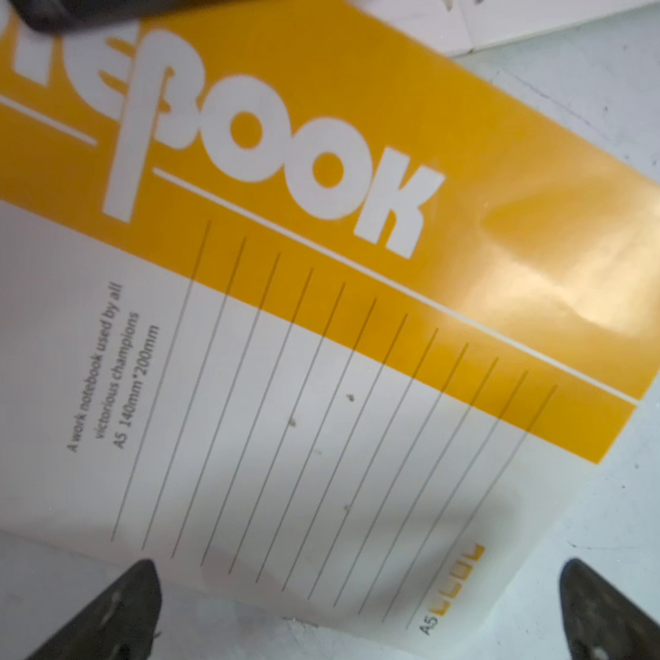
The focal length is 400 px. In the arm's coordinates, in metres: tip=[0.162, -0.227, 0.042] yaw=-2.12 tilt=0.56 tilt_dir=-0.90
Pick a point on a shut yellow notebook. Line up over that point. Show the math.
Shut yellow notebook: at (337, 281)
Going straight down, the gripper lands at: (332, 533)
Gap right in the picture ~ -0.004 m
Gap up in the picture ~ 0.068 m
Picture right, in the arm's axes = (cos(yaw), sin(yaw)) = (cos(-2.12), sin(-2.12)) = (-0.522, -0.853)
Picture up, in the arm's axes = (-sin(yaw), cos(yaw)) = (0.853, -0.522)
Move = gap right * picture right + gap up * picture up = -0.004 * (-0.522, -0.853) + 0.068 * (0.853, -0.522) = (0.060, -0.032) m
Goal = tip + move = (0.162, -0.227) + (0.060, -0.032) = (0.222, -0.259) m
Distance to move = sqrt(0.060**2 + (-0.032)**2) = 0.068 m
Lined up to begin with (within 0.02 m)? 0.068 >= 0.02, so no
